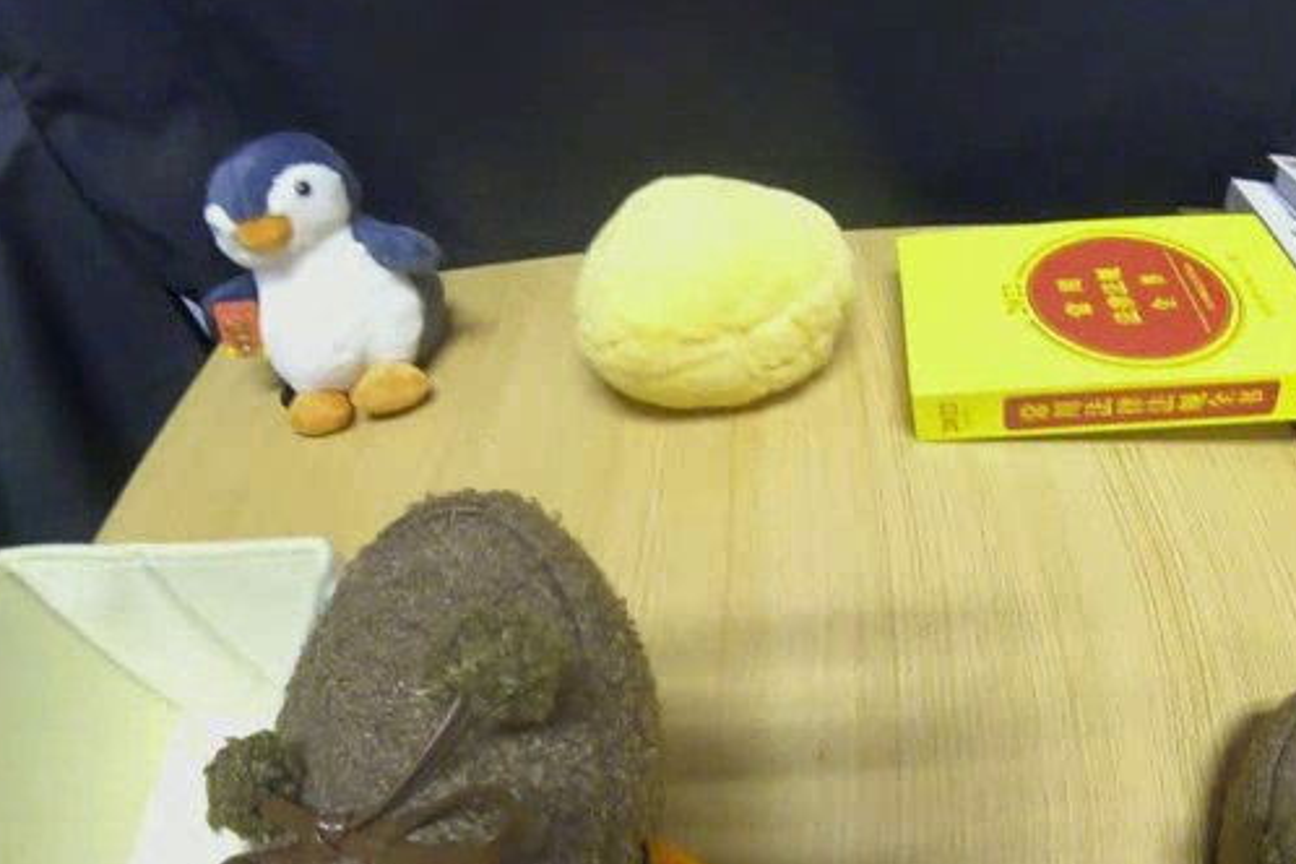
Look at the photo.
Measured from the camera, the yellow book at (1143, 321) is 16.3 inches away.
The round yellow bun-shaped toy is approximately 6.3 inches in width.
